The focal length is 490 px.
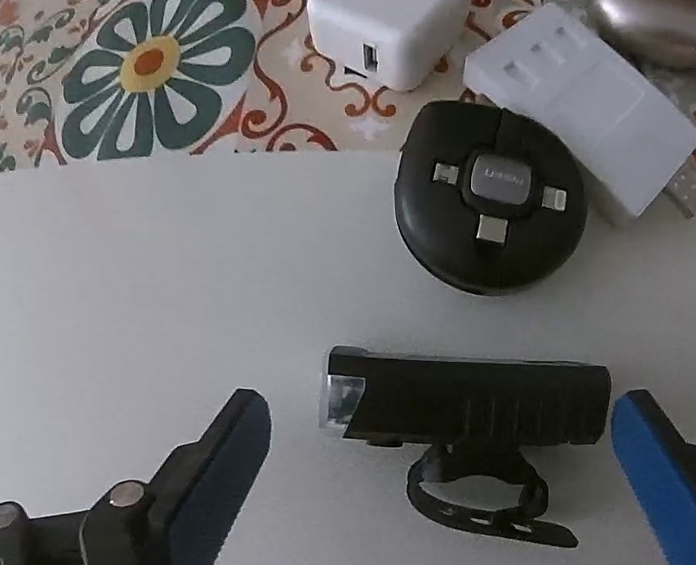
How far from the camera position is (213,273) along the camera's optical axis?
151 millimetres

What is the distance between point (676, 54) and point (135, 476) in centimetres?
24.3

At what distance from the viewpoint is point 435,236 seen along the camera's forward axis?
123 millimetres

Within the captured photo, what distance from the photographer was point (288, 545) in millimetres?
131

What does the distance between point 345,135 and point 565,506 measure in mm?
137

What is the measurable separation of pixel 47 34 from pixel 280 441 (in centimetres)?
22.1

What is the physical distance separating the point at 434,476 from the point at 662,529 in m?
0.060

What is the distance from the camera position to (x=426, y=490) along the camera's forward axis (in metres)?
0.130

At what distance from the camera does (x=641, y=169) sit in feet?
0.423

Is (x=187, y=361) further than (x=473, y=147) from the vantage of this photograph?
Yes

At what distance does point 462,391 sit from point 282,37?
144 mm

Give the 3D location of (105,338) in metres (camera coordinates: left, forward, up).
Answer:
(0.082, 0.150, -0.019)

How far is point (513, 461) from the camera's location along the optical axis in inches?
4.53

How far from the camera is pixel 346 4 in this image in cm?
13.8

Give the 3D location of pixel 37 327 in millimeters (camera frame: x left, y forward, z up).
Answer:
(116, 154, -17)

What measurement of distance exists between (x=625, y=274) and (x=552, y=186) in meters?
0.045

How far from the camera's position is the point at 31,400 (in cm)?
14.8

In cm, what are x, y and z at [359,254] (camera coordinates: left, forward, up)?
(-0.4, 14.8, 0.8)

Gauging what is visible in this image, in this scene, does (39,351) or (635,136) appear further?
(39,351)

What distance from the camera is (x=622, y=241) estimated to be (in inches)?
5.54

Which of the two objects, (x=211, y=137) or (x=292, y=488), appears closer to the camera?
(x=292, y=488)
